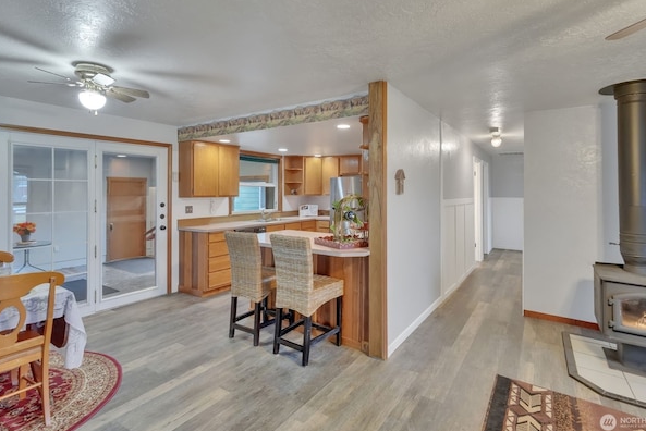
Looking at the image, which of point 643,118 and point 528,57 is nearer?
point 528,57

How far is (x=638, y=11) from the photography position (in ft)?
5.22

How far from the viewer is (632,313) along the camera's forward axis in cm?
252

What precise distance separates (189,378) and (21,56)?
257 cm

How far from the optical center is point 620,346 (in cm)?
262

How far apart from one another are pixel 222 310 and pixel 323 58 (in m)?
3.08

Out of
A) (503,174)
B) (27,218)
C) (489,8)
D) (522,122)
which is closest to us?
(489,8)

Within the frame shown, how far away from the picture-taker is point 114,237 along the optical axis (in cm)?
417

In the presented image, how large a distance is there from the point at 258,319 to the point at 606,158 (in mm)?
3799

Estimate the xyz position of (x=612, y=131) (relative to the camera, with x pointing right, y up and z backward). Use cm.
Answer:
(292, 85, -316)

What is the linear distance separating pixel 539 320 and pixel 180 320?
13.1 feet

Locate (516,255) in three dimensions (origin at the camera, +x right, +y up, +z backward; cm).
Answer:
(434, -88, -713)

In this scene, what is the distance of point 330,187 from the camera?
6.17 meters

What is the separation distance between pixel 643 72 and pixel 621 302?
1.78 metres

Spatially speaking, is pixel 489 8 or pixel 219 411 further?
pixel 219 411

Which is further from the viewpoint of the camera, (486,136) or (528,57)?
(486,136)

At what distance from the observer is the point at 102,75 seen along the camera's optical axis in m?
2.32

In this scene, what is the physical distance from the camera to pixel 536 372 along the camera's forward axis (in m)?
2.51

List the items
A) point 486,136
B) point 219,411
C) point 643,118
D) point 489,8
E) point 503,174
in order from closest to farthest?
point 489,8
point 219,411
point 643,118
point 486,136
point 503,174

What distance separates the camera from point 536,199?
356 centimetres

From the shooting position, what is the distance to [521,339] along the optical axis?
311 cm

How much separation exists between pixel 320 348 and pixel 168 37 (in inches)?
105

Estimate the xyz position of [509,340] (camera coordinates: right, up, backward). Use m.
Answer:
(1.80, -1.20, -3.10)
